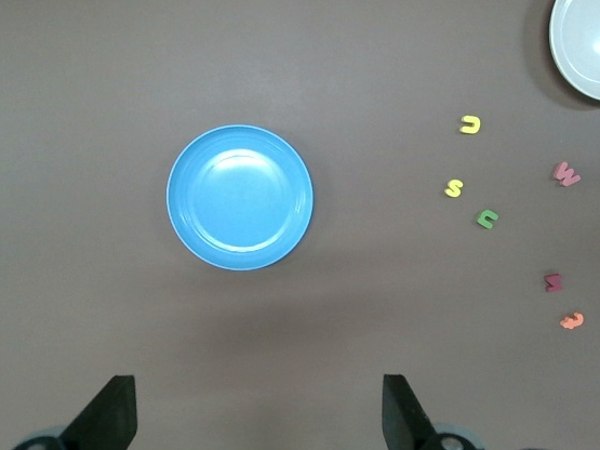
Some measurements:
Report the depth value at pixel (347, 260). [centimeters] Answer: Around 60.6 cm
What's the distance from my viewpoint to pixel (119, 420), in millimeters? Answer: Around 133 mm
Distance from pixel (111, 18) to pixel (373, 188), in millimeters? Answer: Around 420 mm
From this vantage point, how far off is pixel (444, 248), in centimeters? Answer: Around 61.1 cm
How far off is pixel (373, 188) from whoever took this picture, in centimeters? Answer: Around 59.4 cm
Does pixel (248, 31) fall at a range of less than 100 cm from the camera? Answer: Yes
